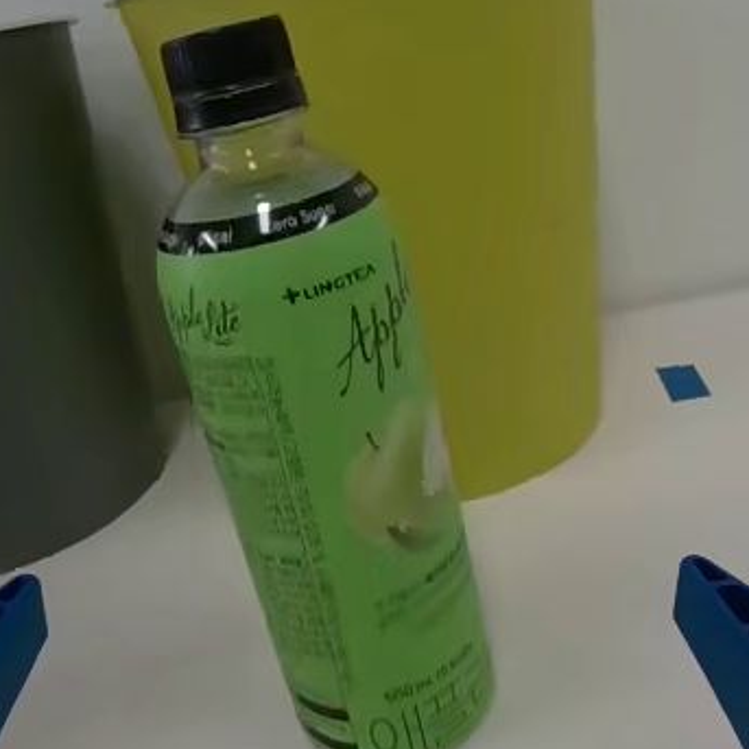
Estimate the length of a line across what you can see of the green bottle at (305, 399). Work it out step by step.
Real size ≈ 5.9 cm
Endpoints: (200, 426), (427, 369)
Size in the image = √((427 - 200)² + (426 - 369)²) = 234 px
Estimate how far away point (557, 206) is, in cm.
34.0
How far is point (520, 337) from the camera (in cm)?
34.7
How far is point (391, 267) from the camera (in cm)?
20.3
